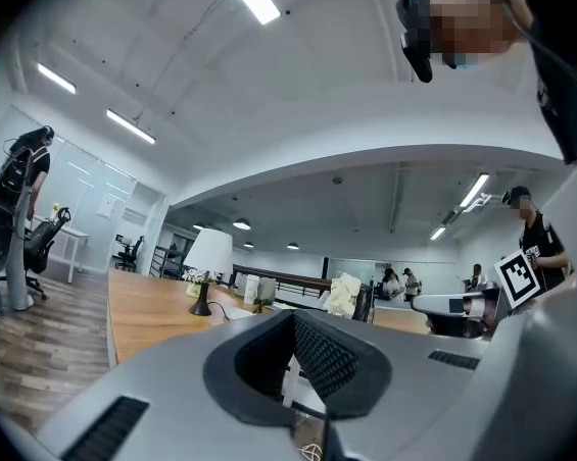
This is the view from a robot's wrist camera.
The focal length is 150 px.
distance from the lamp @ x=207, y=256 to the surface at x=228, y=105	10.2 feet
range the surface at x=237, y=182 to the surface at x=304, y=196	8.4 feet
farthest of the lamp @ x=207, y=256 and the surface at x=228, y=105	the surface at x=228, y=105
